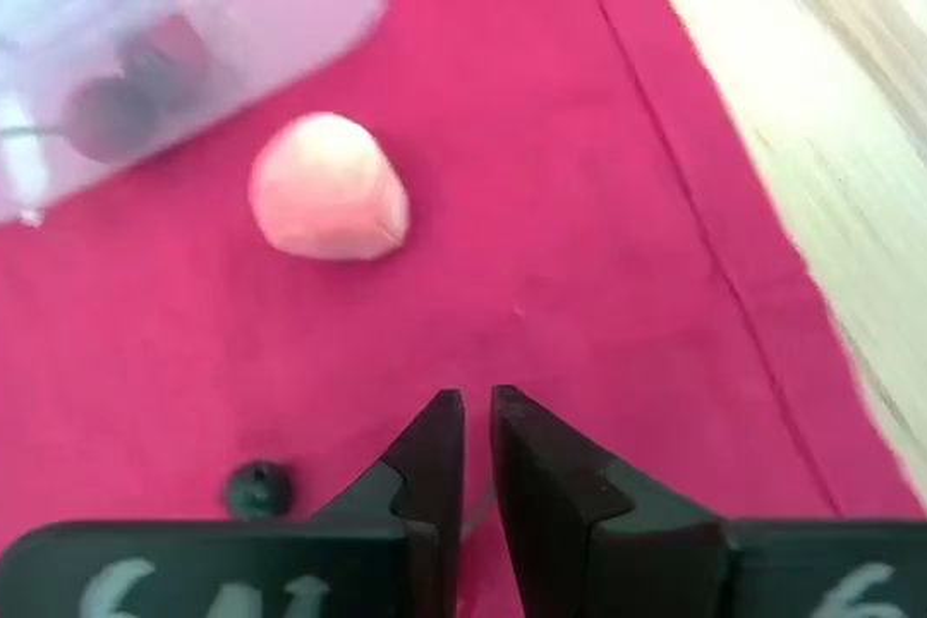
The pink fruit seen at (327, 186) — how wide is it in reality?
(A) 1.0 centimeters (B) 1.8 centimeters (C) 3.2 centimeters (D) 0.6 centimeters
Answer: (C) 3.2 centimeters
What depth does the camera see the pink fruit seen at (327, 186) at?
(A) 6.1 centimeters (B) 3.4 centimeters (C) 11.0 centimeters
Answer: (C) 11.0 centimeters
